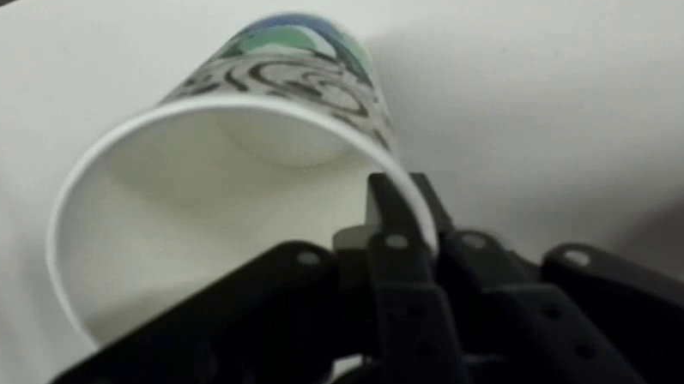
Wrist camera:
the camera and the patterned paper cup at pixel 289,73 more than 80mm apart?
Yes.
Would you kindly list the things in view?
A paper cup, a black gripper, a white surface.
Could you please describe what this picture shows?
A black gripper has its jaws at the rim of a patterned paper cup lying on its side on a white surface.
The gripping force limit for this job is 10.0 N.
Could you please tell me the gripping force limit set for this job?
The gripping force limit is 10.0 N.
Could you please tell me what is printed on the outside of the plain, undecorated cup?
It isn't plain; it has a swirl pattern.
